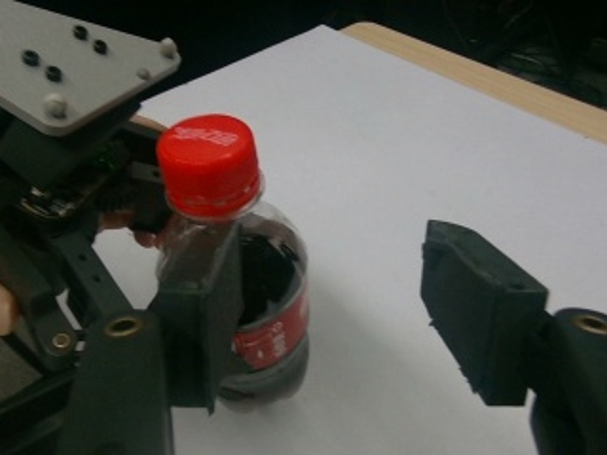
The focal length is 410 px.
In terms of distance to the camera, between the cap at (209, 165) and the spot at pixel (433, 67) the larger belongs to the spot at pixel (433, 67).
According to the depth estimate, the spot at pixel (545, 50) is 1.527 meters from the camera.
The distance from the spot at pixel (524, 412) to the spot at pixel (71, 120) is 0.284 meters.
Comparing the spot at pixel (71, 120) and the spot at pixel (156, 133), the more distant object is the spot at pixel (156, 133).
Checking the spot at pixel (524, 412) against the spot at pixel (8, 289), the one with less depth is the spot at pixel (8, 289).
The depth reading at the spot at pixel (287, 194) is 0.388 meters.
